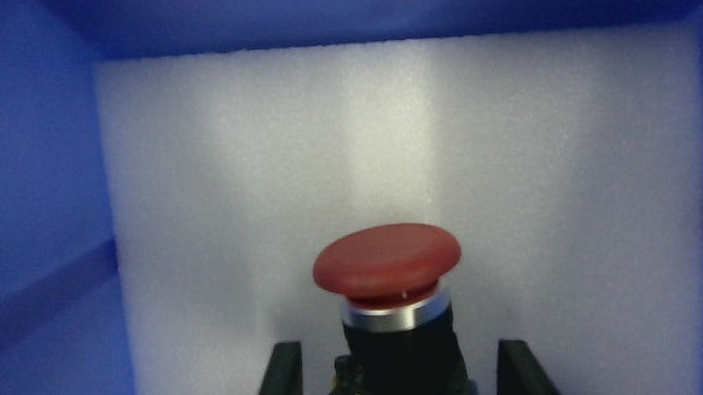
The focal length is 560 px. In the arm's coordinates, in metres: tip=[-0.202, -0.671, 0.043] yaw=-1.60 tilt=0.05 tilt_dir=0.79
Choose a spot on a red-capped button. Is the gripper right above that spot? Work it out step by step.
Red-capped button: at (388, 263)
Spot straight below the gripper: (398, 371)
Offset right in the picture ≈ -0.003 m
Offset up in the picture ≈ 0.035 m
Picture right, in the arm's axes = (cos(yaw), sin(yaw)) = (cos(-1.60), sin(-1.60)) = (-0.029, -1.000)
Picture up, in the arm's axes = (-sin(yaw), cos(yaw)) = (1.000, -0.029)
Move = offset right × picture right + offset up × picture up = -0.003 × (-0.029, -1.000) + 0.035 × (1.000, -0.029) = (0.035, 0.002) m
New position = tip + move = (-0.202, -0.671) + (0.035, 0.002) = (-0.167, -0.669) m
Length of the move = √(0.035² + 0.002²) = 0.035 m
Lined up (within 0.02 m)? 0.035 ≥ 0.02, so no
